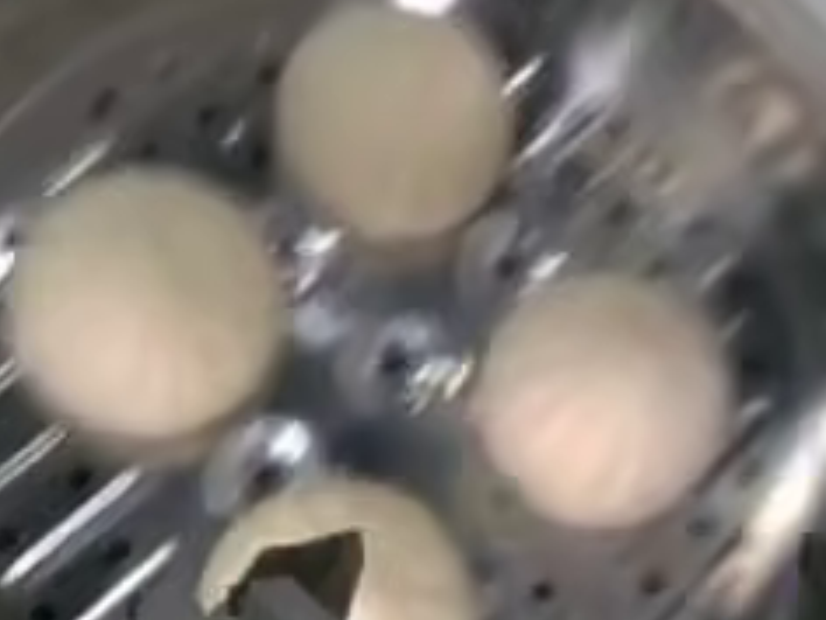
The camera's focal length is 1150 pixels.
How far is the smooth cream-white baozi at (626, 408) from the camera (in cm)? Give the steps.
True size ≈ 7.6 cm
Edge pixels: (480, 372), (725, 433)
Apparent size = sqrt((725 - 480)^2 + (433 - 372)^2) = 252 px
Distance from the camera = focal length * true size / apparent size = 1150 * 7.6 / 252 = 34.7 cm
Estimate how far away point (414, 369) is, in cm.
36.1
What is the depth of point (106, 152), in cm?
36.4
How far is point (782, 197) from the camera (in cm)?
36.2
